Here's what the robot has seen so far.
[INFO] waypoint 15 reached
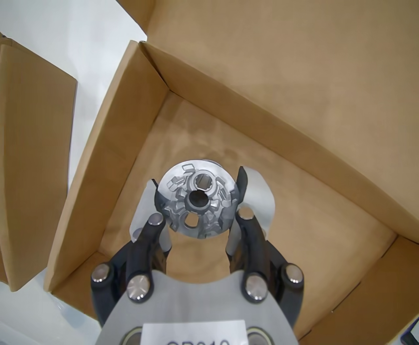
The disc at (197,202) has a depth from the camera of 11 centimeters.
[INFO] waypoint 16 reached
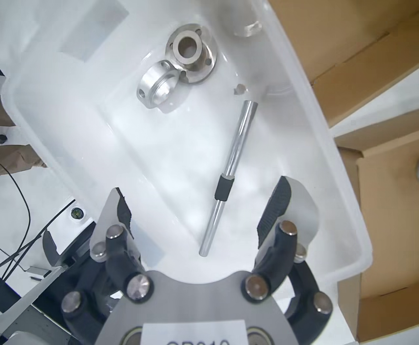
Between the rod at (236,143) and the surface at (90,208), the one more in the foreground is the surface at (90,208).
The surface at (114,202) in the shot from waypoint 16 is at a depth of 10 centimeters.
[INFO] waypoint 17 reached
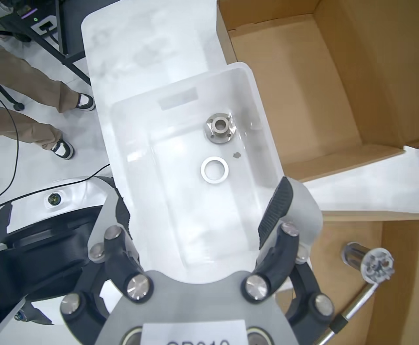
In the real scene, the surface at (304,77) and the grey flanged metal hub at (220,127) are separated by 18 centimeters, point to point.
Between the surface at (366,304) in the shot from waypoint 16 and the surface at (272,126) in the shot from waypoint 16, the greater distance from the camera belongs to the surface at (366,304) in the shot from waypoint 16.
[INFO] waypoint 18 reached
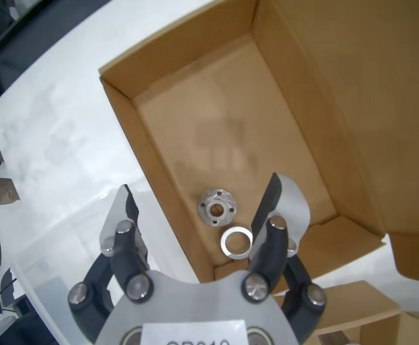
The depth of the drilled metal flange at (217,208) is 23 centimeters.
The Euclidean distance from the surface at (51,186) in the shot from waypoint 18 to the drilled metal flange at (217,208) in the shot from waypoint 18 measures 28 centimeters.
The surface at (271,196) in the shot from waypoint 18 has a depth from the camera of 9 centimeters.
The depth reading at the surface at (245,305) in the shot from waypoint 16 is 5 centimeters.
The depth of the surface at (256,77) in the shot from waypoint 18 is 21 centimeters.
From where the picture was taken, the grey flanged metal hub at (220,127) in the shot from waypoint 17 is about 28 centimeters away.
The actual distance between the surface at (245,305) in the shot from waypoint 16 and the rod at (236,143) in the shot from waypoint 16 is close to 16 centimeters.
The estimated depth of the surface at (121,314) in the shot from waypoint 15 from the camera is 5 centimeters.
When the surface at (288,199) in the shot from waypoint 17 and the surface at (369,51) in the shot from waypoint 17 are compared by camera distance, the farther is the surface at (369,51) in the shot from waypoint 17.
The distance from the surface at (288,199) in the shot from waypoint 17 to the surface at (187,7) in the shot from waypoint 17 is 42 centimeters.
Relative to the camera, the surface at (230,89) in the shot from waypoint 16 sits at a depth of 17 centimeters.
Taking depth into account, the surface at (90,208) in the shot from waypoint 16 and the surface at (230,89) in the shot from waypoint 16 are 19 centimeters apart.
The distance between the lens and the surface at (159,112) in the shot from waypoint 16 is 19 centimeters.
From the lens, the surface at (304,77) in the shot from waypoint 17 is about 28 centimeters away.
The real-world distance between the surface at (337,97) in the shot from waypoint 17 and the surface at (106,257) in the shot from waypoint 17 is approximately 39 centimeters.
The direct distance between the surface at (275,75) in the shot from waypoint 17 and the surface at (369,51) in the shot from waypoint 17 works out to 14 centimeters.
